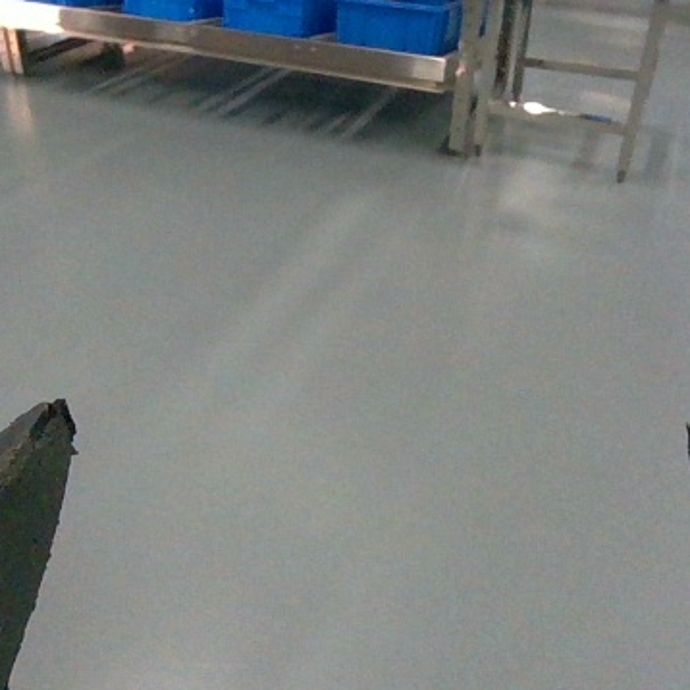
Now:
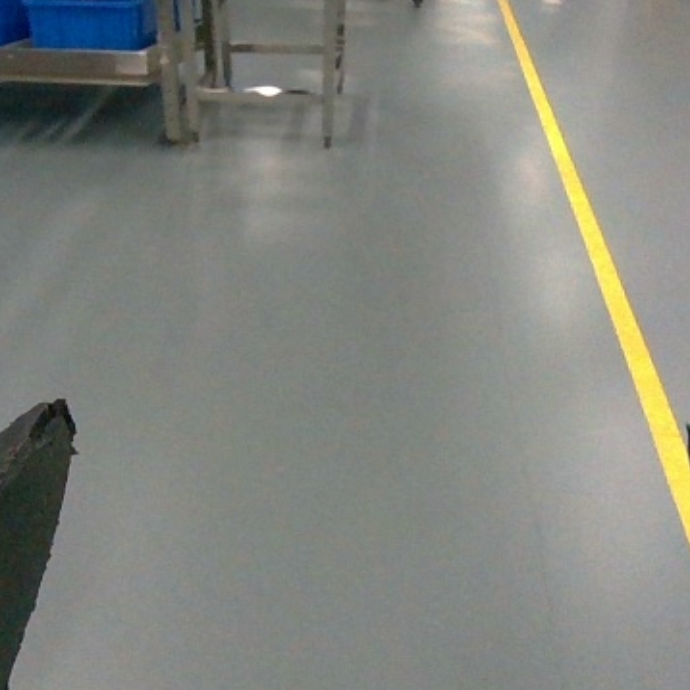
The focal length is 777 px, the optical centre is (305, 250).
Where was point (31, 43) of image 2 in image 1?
[335, 38]
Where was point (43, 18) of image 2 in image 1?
[350, 15]
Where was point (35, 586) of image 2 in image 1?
on the gripper
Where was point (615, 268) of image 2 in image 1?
out of view
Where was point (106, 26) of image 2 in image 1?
[411, 28]
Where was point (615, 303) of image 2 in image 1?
out of view
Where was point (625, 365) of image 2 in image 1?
out of view
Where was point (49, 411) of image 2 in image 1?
on the gripper
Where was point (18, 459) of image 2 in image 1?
on the gripper
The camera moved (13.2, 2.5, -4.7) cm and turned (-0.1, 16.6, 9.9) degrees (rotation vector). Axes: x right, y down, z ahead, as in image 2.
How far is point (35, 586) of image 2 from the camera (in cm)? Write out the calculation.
Same point in image 1: it moves with the camera, so can't triangulate
Depth by eye ≈ 9.0 cm
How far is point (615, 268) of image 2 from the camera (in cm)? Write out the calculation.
Same point in image 1: out of view, so can't triangulate
Depth by eye ≈ 200.6 cm
